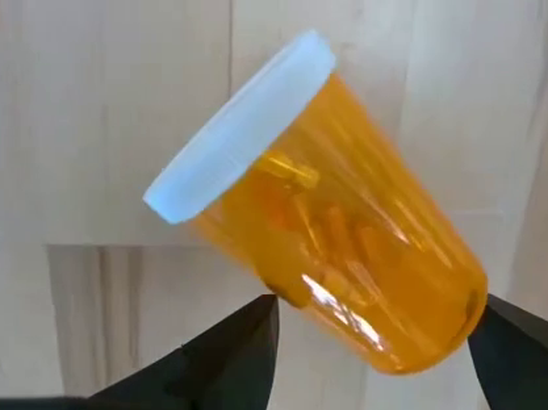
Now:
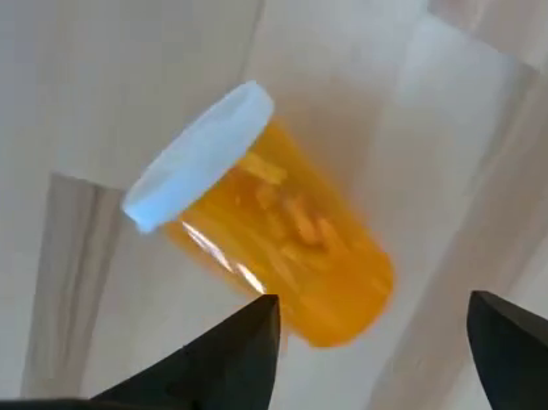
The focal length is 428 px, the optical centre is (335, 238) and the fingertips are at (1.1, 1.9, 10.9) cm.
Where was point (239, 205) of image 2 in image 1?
[274, 211]
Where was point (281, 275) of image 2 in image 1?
[334, 287]
